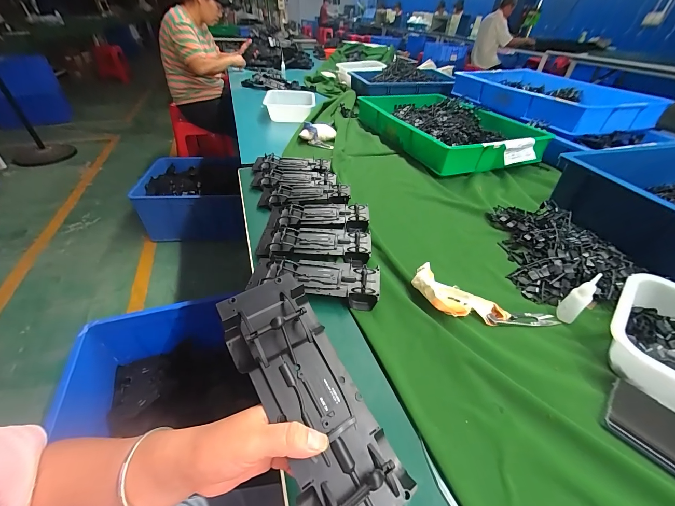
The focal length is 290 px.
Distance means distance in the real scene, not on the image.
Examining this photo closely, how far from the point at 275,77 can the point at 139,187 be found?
0.890 metres

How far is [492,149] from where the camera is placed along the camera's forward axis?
2.356 feet

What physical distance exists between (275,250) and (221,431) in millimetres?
323

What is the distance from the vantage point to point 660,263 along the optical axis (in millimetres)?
484

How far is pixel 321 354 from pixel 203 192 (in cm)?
160.7

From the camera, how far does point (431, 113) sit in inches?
39.40

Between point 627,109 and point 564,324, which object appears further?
point 627,109

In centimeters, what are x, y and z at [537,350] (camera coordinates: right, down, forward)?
(26.0, 12.7, 37.7)

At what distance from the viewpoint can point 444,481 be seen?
0.272 meters

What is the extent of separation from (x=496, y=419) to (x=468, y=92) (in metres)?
1.099

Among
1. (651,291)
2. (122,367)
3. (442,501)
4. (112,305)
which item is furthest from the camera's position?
(112,305)

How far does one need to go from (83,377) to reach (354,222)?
1091 millimetres

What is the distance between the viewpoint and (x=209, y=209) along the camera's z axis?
159.0 centimetres

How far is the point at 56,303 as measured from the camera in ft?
4.332

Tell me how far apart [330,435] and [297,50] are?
7.267 feet

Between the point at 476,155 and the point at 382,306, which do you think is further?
the point at 476,155

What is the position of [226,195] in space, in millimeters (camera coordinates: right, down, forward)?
(-581, -304, 1521)

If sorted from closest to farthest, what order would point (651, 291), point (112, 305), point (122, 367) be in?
point (651, 291) → point (122, 367) → point (112, 305)

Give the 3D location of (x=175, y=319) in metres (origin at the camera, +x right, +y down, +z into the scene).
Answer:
(-0.560, 0.229, 0.997)

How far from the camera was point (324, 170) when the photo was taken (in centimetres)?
71.1

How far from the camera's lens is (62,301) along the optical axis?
132.8cm

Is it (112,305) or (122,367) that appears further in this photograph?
(112,305)

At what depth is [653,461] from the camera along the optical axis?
285 millimetres
